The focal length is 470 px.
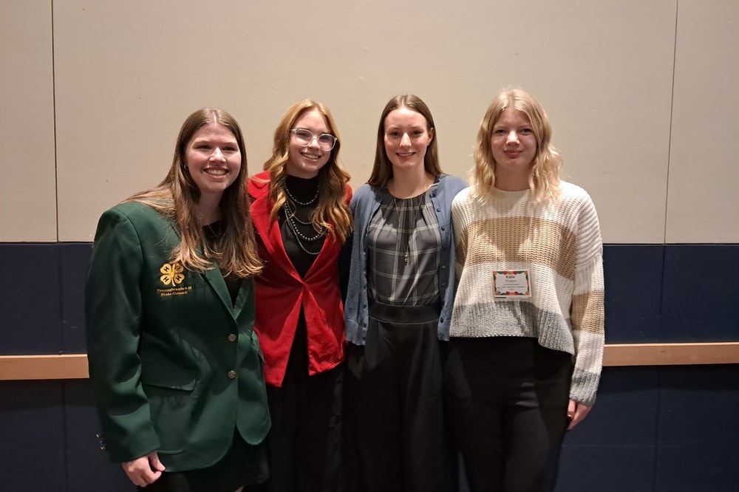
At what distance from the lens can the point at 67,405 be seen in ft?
7.22

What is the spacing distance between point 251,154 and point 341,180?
56 centimetres

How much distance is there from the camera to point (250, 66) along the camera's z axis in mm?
2186

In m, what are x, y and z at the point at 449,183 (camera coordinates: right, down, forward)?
(0.32, -0.25, 1.86)

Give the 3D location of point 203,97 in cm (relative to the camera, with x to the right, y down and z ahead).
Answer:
(-77, -69, 218)

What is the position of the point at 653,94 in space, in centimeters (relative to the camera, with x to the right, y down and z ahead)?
(140, -74, 232)

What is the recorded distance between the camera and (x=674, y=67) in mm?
2318

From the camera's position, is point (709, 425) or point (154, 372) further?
point (709, 425)

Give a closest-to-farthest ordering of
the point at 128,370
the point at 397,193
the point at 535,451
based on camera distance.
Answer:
the point at 128,370
the point at 535,451
the point at 397,193

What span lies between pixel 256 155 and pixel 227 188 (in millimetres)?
725

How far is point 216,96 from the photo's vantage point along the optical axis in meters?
2.19

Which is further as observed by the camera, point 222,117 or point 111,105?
point 111,105

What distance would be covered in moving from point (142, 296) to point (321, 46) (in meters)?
1.44

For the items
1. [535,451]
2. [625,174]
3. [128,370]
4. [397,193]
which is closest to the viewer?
[128,370]

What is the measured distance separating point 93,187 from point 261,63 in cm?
96

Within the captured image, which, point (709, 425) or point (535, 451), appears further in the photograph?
point (709, 425)

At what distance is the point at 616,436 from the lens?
242cm

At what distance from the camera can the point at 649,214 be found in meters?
2.35

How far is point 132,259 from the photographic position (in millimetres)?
1283

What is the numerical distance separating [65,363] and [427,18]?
7.59 feet

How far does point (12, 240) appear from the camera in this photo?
2.13 metres

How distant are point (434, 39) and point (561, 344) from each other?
4.92 ft

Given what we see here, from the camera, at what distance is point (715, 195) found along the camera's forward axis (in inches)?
93.8
